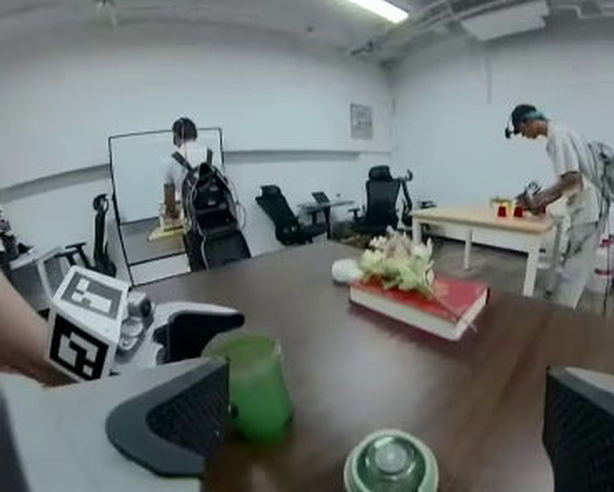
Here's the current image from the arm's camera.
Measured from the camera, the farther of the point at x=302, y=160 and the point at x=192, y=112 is the point at x=302, y=160.
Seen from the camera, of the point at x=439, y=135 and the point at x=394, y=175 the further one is the point at x=394, y=175.
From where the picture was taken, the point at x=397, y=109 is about 3.89 m away.
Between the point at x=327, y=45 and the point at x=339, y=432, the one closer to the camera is the point at x=339, y=432.
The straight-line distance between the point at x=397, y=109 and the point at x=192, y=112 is 3.21 m.
